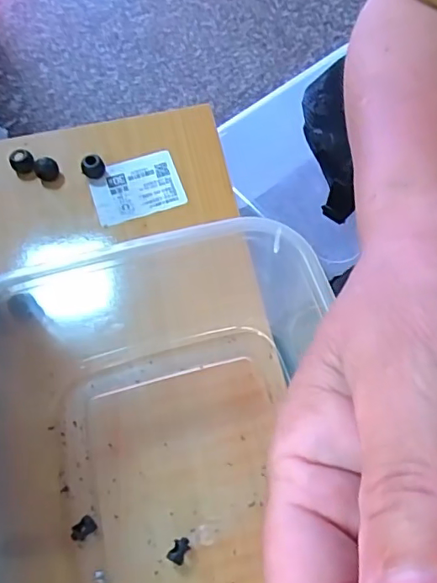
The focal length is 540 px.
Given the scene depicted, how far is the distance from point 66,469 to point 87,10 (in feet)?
4.192

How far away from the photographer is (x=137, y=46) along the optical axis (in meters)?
1.229

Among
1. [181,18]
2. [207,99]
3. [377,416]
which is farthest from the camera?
[181,18]

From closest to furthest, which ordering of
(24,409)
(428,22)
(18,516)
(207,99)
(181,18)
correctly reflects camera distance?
(428,22) < (18,516) < (24,409) < (207,99) < (181,18)

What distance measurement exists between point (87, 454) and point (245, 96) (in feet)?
3.151

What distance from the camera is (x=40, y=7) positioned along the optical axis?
133.8 centimetres

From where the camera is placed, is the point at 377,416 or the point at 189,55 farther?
the point at 189,55

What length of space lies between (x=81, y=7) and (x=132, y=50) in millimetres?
205

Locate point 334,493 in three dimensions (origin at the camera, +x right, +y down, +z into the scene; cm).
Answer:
(2.6, 4.5, 11.6)

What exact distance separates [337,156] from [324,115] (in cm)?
6.3

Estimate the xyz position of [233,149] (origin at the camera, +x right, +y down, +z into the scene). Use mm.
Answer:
(20, -187, 727)

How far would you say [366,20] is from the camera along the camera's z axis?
274mm

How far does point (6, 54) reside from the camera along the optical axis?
49.58 inches

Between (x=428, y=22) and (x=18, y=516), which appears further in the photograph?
(x=18, y=516)

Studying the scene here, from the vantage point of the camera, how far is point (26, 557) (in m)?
0.264

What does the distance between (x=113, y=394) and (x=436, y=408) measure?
22.7 centimetres

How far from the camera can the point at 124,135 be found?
1.320 feet

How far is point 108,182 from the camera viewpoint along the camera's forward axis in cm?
37.9

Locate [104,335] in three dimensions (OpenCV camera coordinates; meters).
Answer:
(-0.066, 0.026, 0.319)

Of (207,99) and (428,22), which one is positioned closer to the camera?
(428,22)

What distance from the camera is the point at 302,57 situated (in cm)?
115.1

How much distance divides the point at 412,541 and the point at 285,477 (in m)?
0.035

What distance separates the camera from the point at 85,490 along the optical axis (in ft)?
0.922
